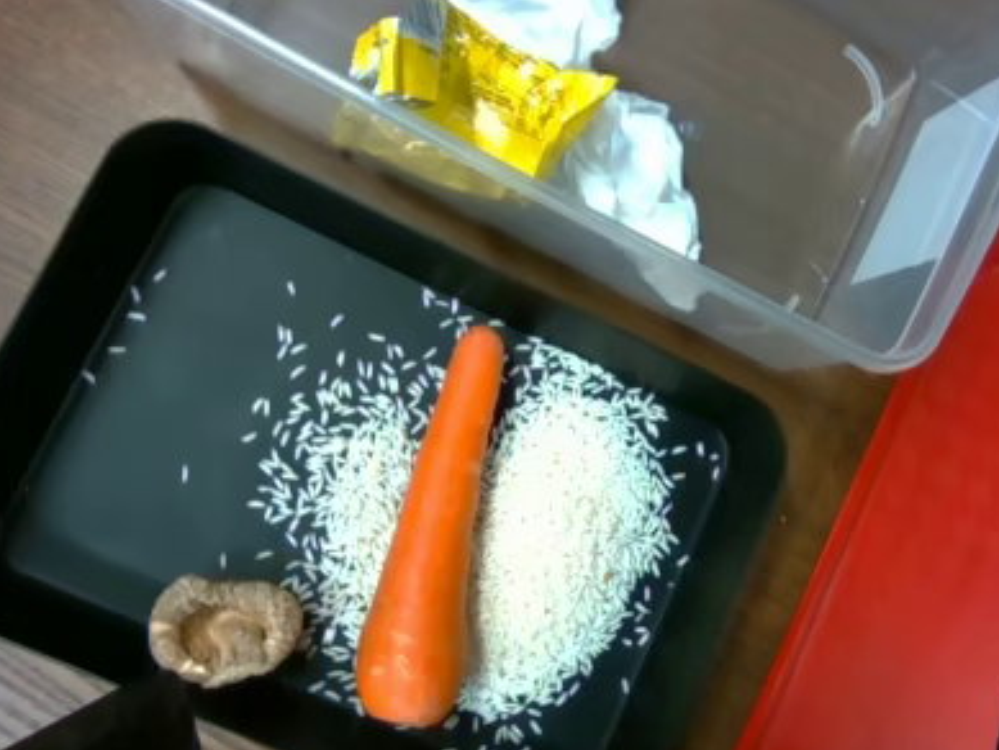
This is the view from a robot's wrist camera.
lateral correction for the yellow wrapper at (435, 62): Left
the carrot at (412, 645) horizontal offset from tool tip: 67 millimeters to the left
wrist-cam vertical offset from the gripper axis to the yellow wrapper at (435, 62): 58 millimeters up
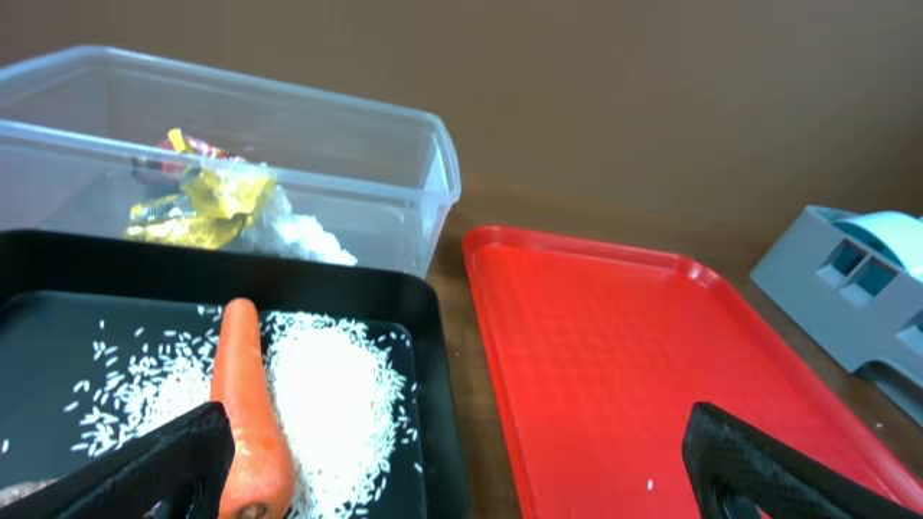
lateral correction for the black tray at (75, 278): Left
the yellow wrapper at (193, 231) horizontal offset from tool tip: 182 millimeters to the left
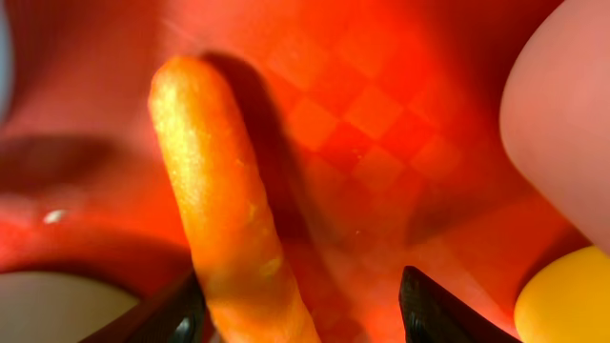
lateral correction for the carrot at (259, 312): Left
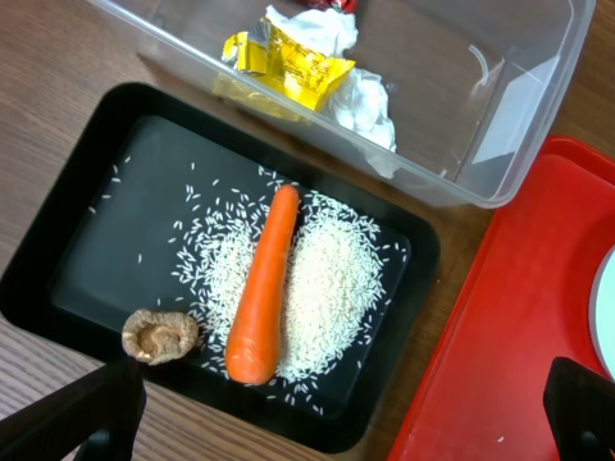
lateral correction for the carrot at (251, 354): Left
